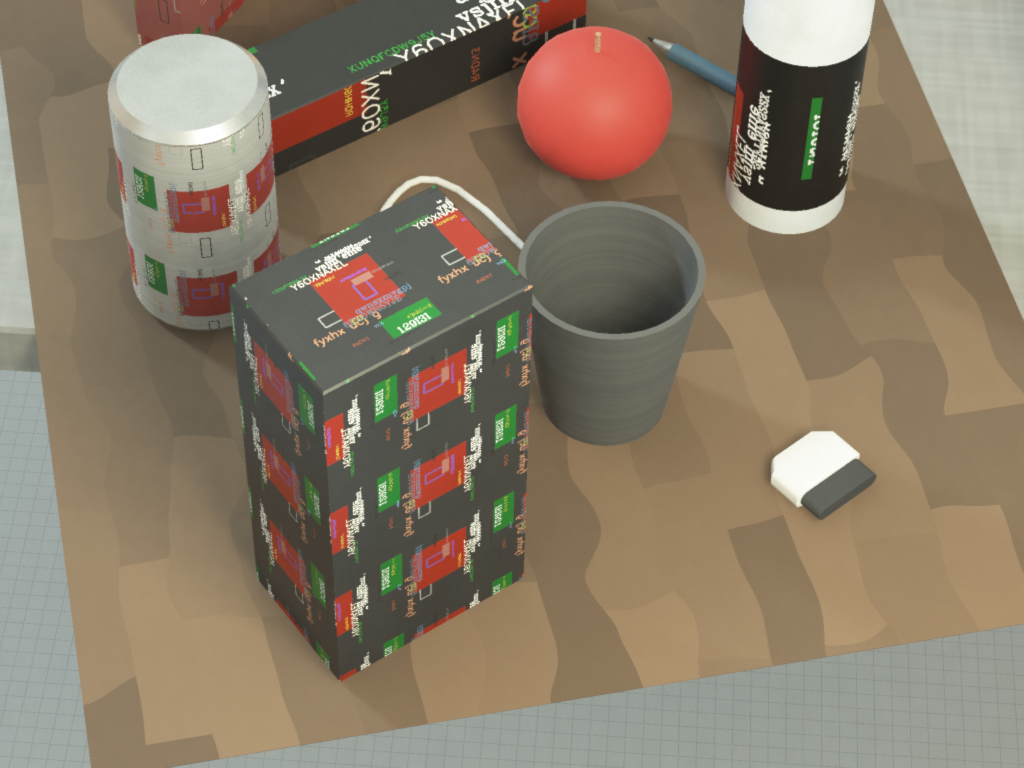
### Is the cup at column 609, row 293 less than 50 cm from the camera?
no

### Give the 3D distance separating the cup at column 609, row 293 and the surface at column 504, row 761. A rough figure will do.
approximately 75 cm

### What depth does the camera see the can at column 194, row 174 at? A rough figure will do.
approximately 111 cm

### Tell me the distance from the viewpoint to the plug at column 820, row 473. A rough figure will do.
approximately 113 cm

